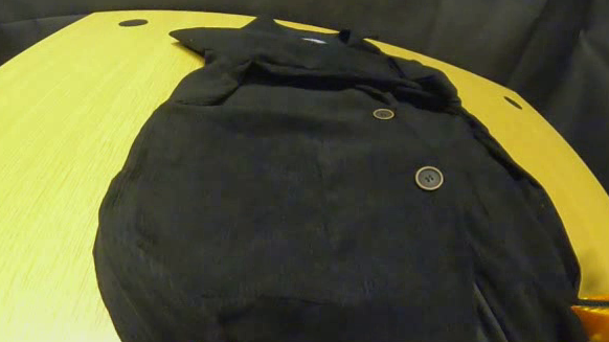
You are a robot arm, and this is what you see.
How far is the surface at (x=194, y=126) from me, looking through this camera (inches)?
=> 9.1
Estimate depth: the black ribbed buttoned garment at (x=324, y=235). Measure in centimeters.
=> 18.0
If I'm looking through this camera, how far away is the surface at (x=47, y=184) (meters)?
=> 0.163
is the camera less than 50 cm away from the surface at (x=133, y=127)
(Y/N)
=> Y
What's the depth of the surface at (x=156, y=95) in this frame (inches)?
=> 10.7
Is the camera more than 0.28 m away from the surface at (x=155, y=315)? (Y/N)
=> N
